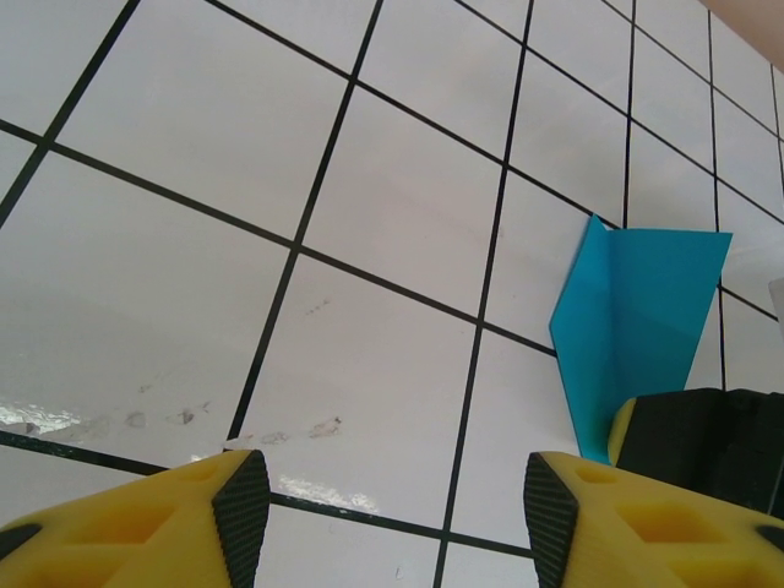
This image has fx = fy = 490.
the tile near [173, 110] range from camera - 0.20 m
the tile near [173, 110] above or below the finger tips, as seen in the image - above
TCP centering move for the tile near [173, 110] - left: 0.09 m, up: 0.05 m
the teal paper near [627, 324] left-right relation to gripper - right
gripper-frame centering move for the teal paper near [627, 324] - right: 0.14 m, down: 0.07 m
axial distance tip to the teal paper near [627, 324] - 0.18 m
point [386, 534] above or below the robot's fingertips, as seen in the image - below
